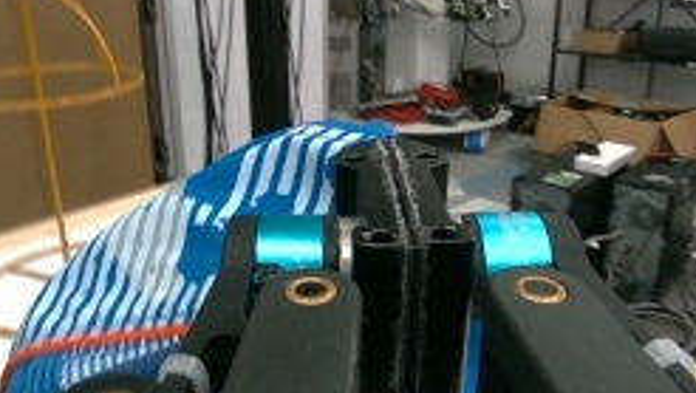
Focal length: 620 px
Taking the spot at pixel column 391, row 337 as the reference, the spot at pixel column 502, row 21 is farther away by 11 ft.
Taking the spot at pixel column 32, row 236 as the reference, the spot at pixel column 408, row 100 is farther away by 8 ft.
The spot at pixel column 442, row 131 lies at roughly 10 ft from the camera.
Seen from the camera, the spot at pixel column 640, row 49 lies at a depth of 9 ft.
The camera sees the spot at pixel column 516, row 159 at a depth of 10 ft.
